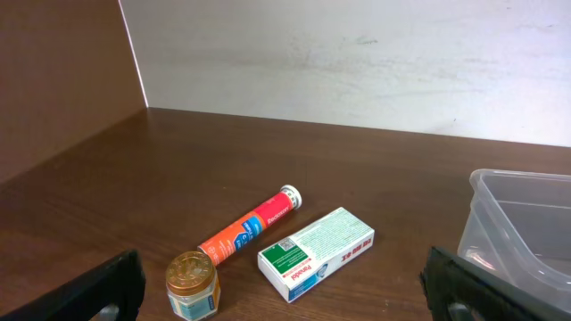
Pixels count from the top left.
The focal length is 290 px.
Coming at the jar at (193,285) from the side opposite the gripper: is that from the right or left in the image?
Left.
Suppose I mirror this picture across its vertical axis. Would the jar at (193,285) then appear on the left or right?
Right.
